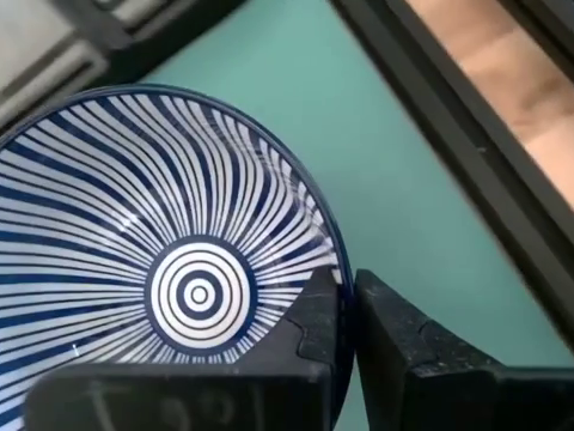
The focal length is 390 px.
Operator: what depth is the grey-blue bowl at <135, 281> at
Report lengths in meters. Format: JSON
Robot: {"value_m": 0.155}
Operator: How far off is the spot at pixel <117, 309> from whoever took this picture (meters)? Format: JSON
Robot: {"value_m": 0.153}
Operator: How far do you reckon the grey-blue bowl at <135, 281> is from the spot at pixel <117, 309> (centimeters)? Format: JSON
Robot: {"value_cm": 1.2}
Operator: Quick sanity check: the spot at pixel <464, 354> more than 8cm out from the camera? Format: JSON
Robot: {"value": false}
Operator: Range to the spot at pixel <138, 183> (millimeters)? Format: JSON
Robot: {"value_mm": 146}
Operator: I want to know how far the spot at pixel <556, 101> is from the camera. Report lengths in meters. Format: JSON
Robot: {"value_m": 0.147}
